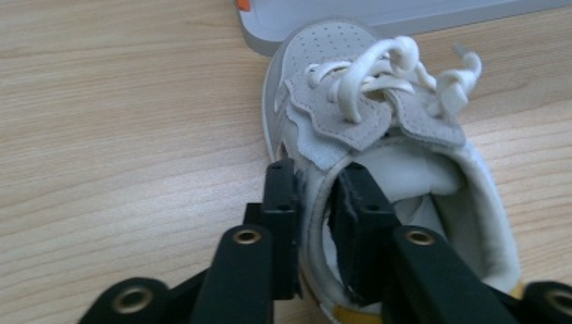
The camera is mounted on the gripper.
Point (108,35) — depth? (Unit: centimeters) 20.4 centimeters
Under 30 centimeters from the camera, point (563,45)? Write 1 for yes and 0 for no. 1
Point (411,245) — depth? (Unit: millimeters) 69 millimeters
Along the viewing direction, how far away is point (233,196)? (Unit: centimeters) 15.8 centimeters
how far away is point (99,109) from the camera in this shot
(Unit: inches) 7.1 inches
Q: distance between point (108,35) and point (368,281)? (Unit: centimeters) 21.4 centimeters
